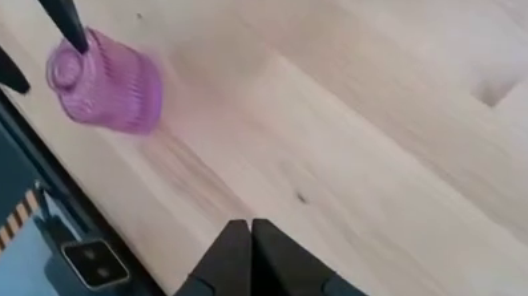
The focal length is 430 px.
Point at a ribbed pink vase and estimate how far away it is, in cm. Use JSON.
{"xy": [105, 85], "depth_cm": 28.2}
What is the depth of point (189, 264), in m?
0.32
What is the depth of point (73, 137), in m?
0.38
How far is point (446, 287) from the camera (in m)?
0.24
